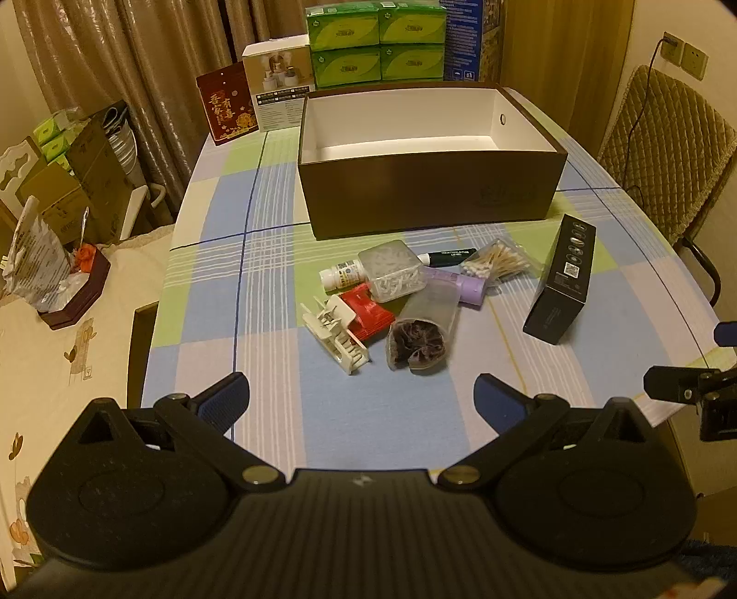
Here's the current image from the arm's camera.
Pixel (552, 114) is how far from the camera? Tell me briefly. Close to 84.6 cm.
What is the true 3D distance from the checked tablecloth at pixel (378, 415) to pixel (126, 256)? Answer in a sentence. My estimate is 94.9 cm.
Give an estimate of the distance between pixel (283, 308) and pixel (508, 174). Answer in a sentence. They're about 32.0 cm apart.
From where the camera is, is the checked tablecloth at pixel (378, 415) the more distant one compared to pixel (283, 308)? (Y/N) N
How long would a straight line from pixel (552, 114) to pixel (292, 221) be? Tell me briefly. Looks like 91.0 cm.
